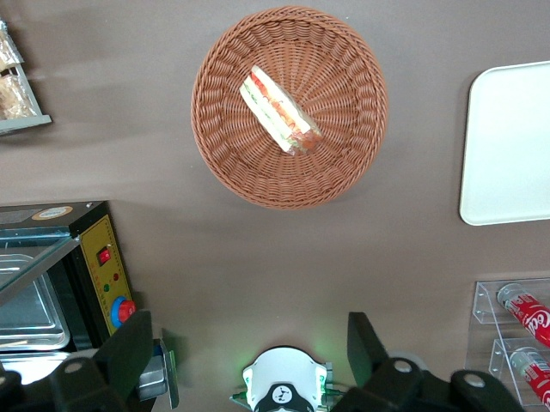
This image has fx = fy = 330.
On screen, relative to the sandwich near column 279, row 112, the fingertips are lower.
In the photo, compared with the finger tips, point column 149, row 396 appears lower.
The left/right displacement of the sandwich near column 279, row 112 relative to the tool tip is 0.017 m to the right.
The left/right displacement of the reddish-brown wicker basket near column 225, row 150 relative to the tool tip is 0.071 m to the left.
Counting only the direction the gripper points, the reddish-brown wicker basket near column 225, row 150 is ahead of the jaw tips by 0.407 m.
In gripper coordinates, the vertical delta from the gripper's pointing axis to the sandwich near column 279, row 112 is 0.136 m up.
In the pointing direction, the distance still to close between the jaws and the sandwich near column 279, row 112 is 0.312 m.
